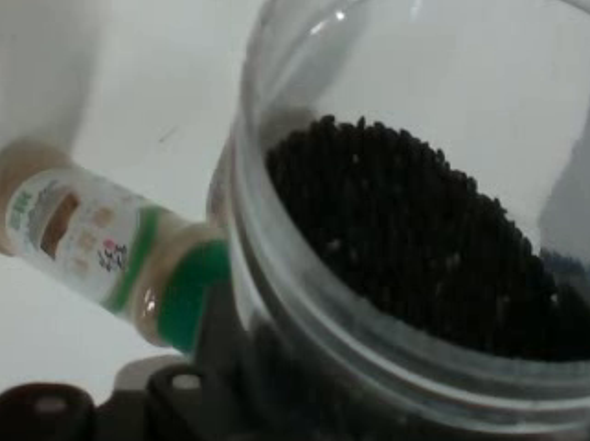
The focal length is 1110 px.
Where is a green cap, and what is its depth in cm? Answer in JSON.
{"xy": [204, 267], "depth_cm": 29.9}
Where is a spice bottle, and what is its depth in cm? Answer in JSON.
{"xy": [147, 263], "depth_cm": 30.6}
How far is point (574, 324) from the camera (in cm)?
16.6
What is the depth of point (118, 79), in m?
0.38
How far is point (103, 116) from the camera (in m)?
0.38
